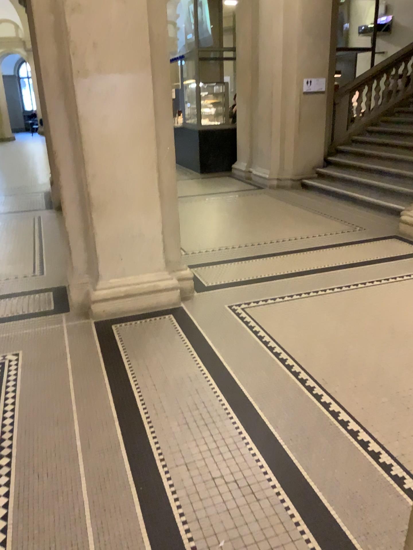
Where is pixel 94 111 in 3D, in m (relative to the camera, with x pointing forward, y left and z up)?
(3.17, 0.77, 1.09)

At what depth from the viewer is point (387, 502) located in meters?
1.84

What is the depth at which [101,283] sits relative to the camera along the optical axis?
3572 mm

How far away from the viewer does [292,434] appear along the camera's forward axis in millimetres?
2238

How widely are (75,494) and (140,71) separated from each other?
2.61 m

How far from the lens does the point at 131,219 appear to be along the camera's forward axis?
347cm

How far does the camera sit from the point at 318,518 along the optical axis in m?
1.80

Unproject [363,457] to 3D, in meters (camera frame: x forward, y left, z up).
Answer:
(2.08, -0.71, -0.85)

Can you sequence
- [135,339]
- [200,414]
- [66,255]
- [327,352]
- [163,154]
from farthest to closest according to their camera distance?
[66,255] → [163,154] → [135,339] → [327,352] → [200,414]

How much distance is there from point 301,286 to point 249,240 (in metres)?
1.13

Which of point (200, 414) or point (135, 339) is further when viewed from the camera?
point (135, 339)

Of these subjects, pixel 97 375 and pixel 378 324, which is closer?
pixel 97 375

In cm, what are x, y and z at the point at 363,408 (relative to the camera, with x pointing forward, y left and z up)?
(240, -82, -73)

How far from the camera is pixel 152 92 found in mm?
3219

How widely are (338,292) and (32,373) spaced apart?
7.94 ft

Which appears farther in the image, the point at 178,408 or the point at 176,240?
the point at 176,240

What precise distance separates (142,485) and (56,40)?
9.11 feet

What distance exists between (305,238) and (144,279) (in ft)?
6.89

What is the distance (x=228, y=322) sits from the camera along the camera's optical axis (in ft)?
11.1

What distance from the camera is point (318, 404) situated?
2.45 metres

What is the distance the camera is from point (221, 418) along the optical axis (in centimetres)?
237

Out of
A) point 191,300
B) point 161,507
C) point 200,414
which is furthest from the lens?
point 191,300

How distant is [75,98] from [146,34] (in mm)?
644
